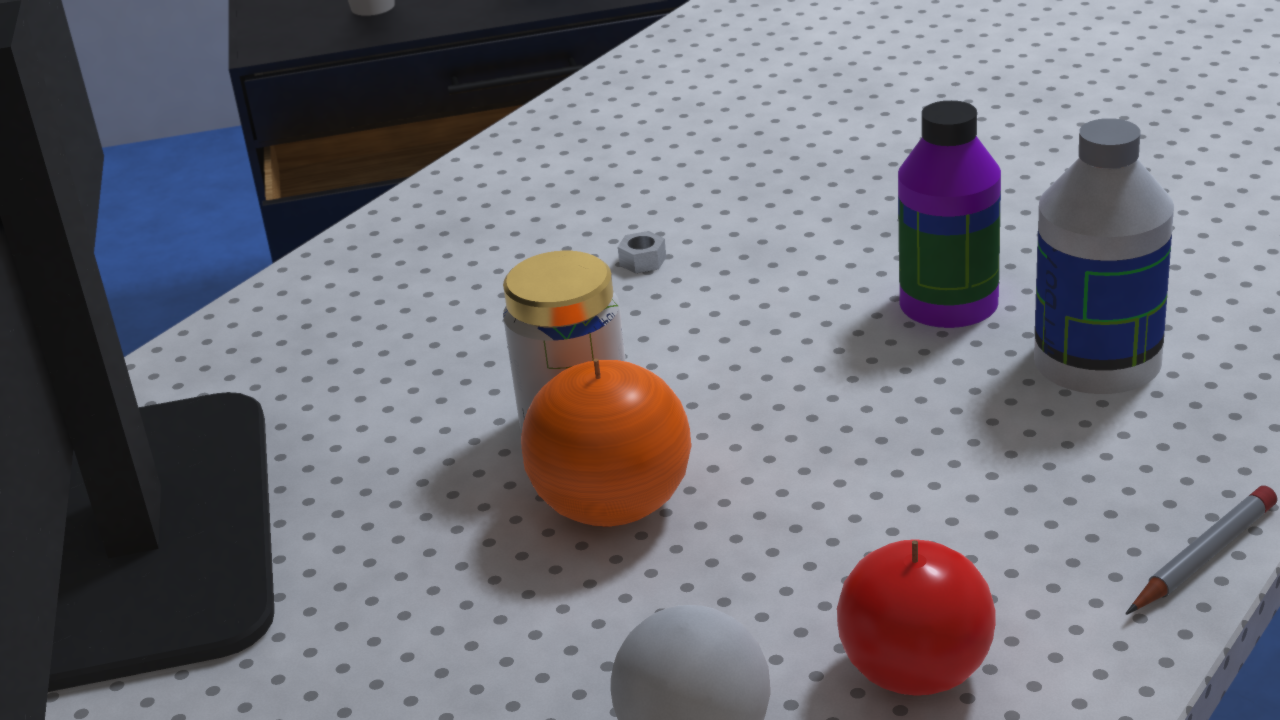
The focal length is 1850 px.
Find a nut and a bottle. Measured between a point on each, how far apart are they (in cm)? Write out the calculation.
Nut: pixel (642, 252), depth: about 112.2 cm
Bottle: pixel (1103, 266), depth: about 93.7 cm
Offset in the image plane: about 23.4 cm
Depth offset = 112.2 - 93.7 = 18.5 cm
Total distance = sqrt(offset in the image plane^2 + depth offset^2) = sqrt(23.4^2 + 18.5^2) = 29.8 cm
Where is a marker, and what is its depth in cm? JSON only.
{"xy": [1206, 546], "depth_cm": 85.2}
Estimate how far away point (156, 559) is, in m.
0.915
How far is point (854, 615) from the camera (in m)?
0.781
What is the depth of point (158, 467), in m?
0.982
